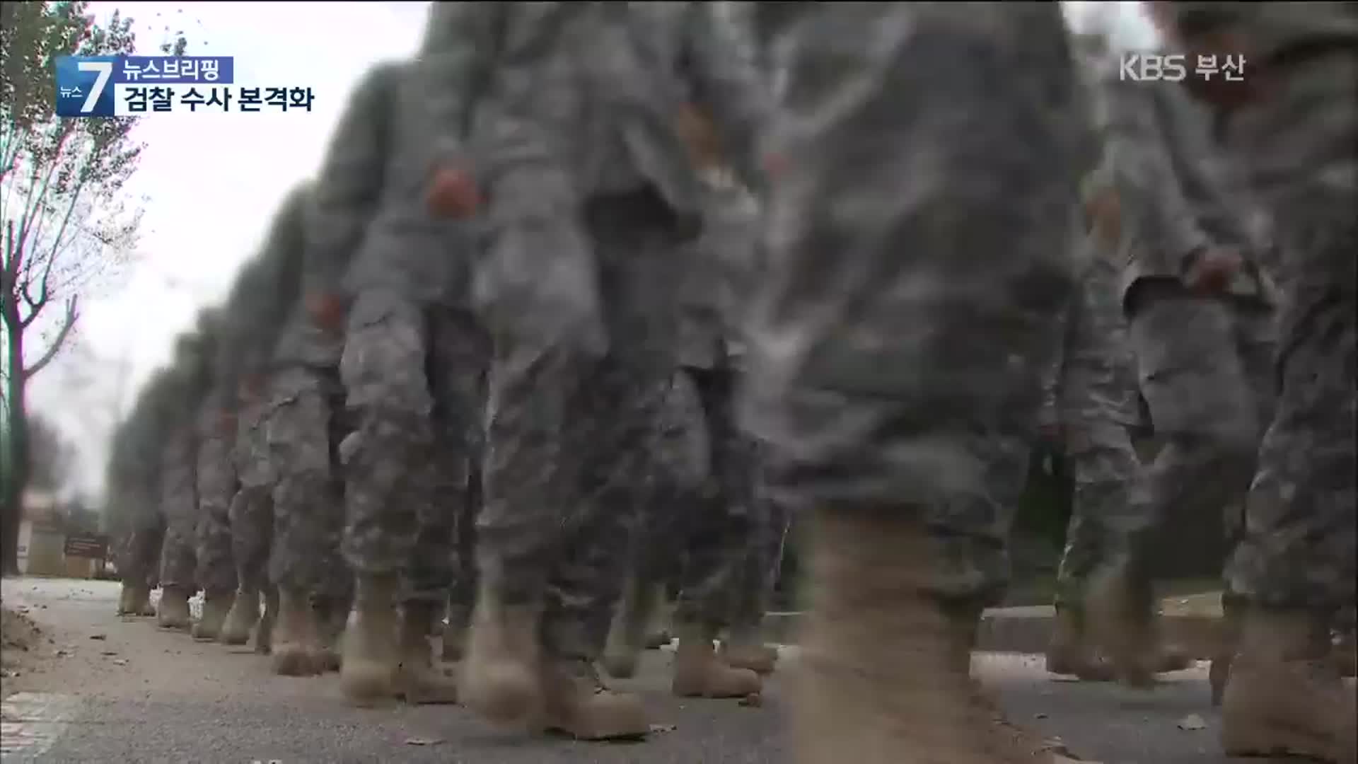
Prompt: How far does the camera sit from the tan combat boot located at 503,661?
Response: about 4.080 meters

